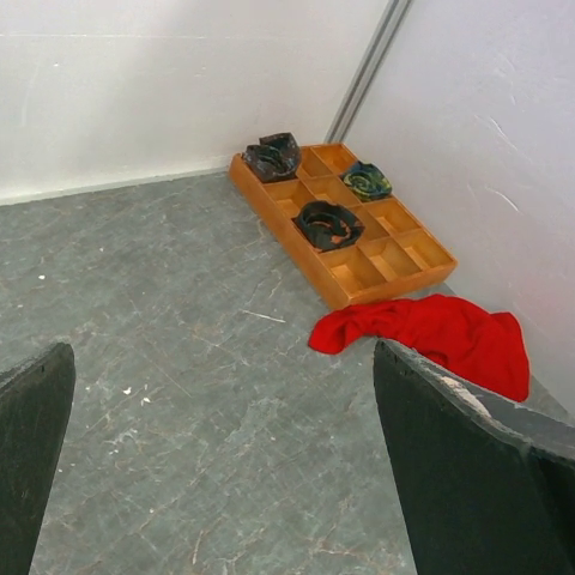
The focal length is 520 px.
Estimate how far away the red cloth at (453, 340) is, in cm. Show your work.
Real size ≈ 30.6 cm
Endpoints: (335, 311), (528, 359)
Size in the image = √((528 − 335)² + (359 − 311)²) = 199 px
Distance from the camera = focal length × real size / size in the image = 520 × 30.6 / 199 = 80.0 cm
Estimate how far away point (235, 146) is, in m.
0.958
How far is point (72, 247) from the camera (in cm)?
73.6
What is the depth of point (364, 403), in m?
0.693
